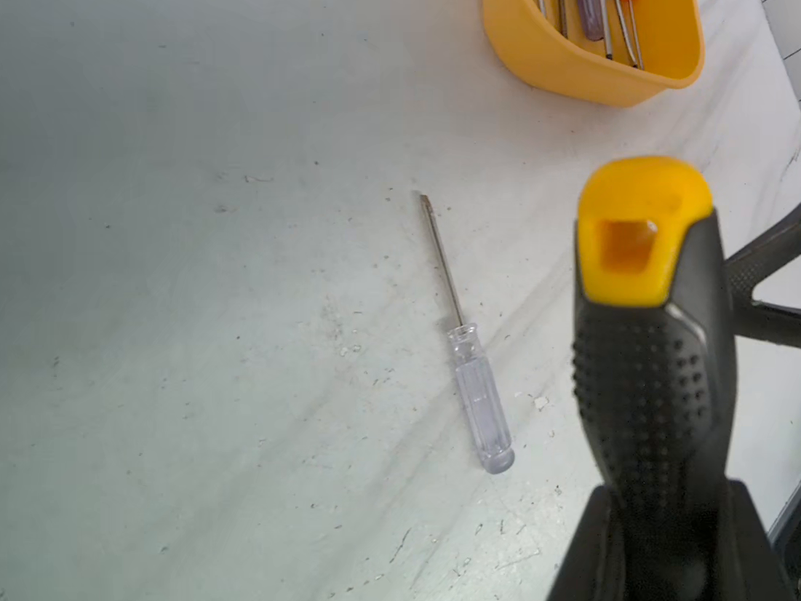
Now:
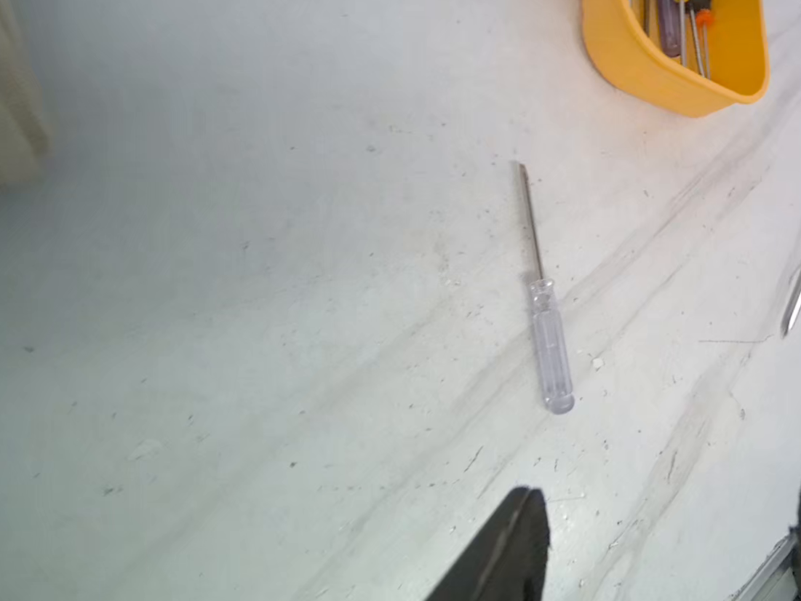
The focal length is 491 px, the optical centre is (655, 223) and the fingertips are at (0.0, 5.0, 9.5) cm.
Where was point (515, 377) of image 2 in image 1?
[441, 442]
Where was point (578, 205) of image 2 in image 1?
[500, 228]
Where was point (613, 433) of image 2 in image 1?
[566, 475]
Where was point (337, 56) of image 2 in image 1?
[161, 99]
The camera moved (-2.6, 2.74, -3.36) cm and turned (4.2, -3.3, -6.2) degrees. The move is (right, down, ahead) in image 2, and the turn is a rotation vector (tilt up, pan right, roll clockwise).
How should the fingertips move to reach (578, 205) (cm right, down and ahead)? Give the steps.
Same point in image 1: (500, 228)
Lens distortion: small
Corrected for the turn = (500, 228) rotated by (-4.2, 3.3, 6.2) degrees = (529, 249)
Shift in x = 529 - 578 = -49 px
Pixels from centre = 529 - 655 = -126 px
Depth = (focal length · move right - pixels from centre · move ahead) / shift = (491 · (-2.6) - (-126) · (-3.36)) / (-49) = (-1276.6 - 423.36) / (-49) = -1699.96 / (-49) = 34.7 cm
Right of the camera = (x - centre x) · depth / focal length = (578 - 655) · 34.7 / 491 = -5.4 cm
Down from the camera = (y - centre y) · depth / focal length = (205 - 223) · 34.7 / 491 = -1.3 cm
Offset = (right, down, depth) - fingertips = (-5.4, -1.3, 34.7) - (0.0, 5.0, 9.5) = (-5.4, -6.3, 25.2) cm
Between the fingers? no
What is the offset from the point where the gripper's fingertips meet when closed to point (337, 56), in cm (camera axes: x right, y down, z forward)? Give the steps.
Same point in image 1: (161, 99)
Lens distortion: small
Corrected for the turn = (161, 99) rotated by (-4.2, 3.3, 6.2) degrees = (236, 95)
Shift in x = 236 - 337 = -101 px
Pixels from centre = 236 - 655 = -419 px
Depth = (focal length · move right - pixels from centre · move ahead) / shift = (491 · (-2.6) - (-419) · (-3.36)) / (-101) = (-1276.6 - 1407.84) / (-101) = -2684.44 / (-101) = 26.6 cm
Right of the camera ≈ -17.3 cm
Down from the camera ≈ -8.5 cm
Offset = (right, down, depth) - fingertips = (-17.3, -8.5, 26.6) - (0.0, 5.0, 9.5) = (-17.3, -13.5, 17.1) cm
Between the fingers? no
